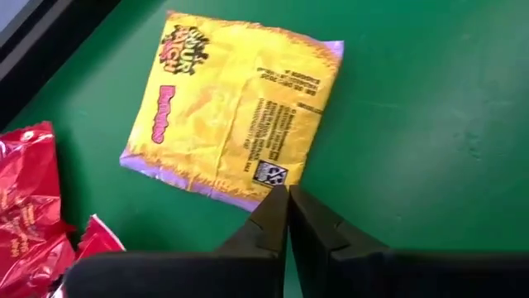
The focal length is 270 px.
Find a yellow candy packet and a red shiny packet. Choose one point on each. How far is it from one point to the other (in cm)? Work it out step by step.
Yellow candy packet: pixel (241, 78), depth ≈ 10.6 cm
Red shiny packet: pixel (37, 255), depth ≈ 11.6 cm
Gap across the image ≈ 11.7 cm
Depth gap = 11.6 − 10.6 = 1.0 cm
Straight-line distance = √(gap across the image² + depth gap²) = √(11.7² + 1.0²) = 11.7 cm
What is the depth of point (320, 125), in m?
0.113
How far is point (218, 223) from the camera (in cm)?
11.5
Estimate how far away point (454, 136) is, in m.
0.103
